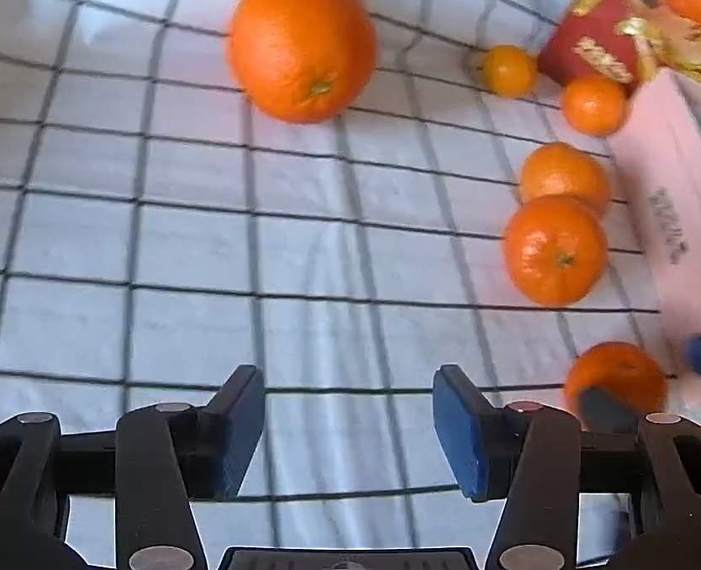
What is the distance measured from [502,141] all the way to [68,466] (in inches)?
12.03

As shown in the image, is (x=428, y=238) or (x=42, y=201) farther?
(x=428, y=238)

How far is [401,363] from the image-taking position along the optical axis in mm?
239

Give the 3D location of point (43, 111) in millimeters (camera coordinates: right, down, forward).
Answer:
(-135, -74, 245)

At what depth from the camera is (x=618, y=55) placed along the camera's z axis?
0.367m

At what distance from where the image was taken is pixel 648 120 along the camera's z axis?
1.116 feet

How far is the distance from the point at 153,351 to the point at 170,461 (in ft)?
0.428

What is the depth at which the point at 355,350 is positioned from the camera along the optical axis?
23.5 cm

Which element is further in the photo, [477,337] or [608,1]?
[608,1]

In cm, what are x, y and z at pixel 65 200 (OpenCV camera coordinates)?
(-11.1, -3.1, 22.6)

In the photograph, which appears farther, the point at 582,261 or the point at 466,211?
the point at 466,211

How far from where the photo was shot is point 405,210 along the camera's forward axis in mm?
285

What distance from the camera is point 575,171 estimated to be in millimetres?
281

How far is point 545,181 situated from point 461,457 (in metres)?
0.201

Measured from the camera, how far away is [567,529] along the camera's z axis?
69mm

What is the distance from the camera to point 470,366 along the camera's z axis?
249 mm

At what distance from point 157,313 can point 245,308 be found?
3.3 cm

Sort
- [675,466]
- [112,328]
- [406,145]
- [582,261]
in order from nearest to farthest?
[675,466]
[112,328]
[582,261]
[406,145]

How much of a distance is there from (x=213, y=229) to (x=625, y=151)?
25.9 centimetres

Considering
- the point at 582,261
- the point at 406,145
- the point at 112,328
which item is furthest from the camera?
the point at 406,145

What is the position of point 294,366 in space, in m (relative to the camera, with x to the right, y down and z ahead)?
(-0.020, 0.029, 0.223)

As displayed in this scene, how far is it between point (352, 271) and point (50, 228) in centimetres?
12.0

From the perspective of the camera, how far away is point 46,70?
0.258 metres
